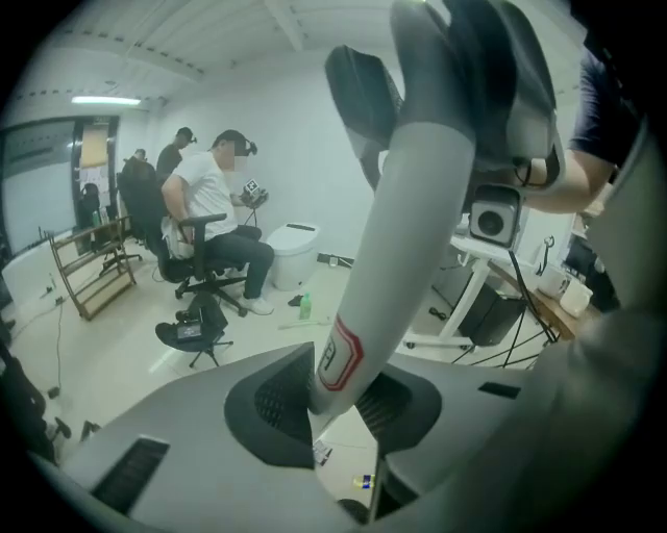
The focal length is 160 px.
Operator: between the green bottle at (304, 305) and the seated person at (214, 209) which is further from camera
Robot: green bottle
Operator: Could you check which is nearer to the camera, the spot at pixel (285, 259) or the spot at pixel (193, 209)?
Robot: spot at pixel (193, 209)
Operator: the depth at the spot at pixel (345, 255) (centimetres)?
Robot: 191.2
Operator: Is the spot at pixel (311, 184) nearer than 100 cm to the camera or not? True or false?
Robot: False
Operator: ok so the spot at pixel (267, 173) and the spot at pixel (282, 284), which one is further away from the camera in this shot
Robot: spot at pixel (267, 173)
